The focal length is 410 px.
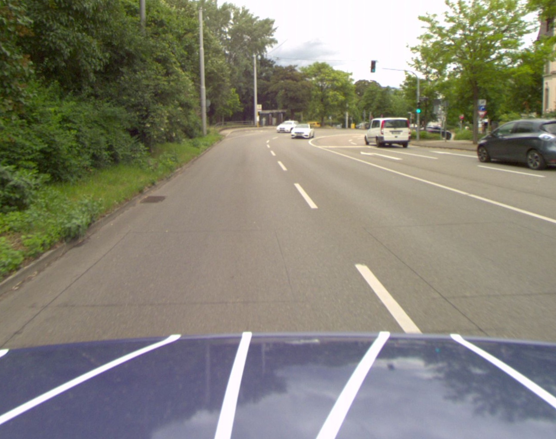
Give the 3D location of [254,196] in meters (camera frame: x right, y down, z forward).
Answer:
(-0.58, -0.54, 9.51)

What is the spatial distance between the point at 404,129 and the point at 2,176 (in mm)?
22448

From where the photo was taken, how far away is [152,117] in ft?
41.0

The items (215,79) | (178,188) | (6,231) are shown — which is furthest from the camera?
(215,79)

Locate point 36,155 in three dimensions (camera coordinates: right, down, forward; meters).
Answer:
(-3.84, -0.99, 6.12)

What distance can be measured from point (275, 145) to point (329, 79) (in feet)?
158

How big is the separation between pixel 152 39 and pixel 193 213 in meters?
6.54

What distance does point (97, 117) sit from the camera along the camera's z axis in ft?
29.7

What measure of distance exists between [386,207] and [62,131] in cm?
661

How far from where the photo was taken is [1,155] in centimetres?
548

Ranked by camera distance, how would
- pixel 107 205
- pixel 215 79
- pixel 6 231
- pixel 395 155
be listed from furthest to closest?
pixel 215 79 > pixel 395 155 > pixel 107 205 > pixel 6 231

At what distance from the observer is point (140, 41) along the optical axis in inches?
433

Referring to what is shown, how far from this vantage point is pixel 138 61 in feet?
39.5

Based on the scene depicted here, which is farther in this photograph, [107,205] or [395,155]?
[395,155]

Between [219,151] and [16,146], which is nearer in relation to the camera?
[16,146]

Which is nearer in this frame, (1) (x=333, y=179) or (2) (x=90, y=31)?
(2) (x=90, y=31)

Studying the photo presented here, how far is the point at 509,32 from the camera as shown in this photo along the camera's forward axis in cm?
2233

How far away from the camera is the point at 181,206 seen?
8.47m

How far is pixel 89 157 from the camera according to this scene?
8.51m

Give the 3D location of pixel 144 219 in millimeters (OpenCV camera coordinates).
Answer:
(-2473, -16, 7460)

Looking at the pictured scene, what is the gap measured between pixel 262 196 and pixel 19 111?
534 cm

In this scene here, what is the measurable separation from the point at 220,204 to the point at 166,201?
135cm

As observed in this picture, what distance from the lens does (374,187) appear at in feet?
34.9
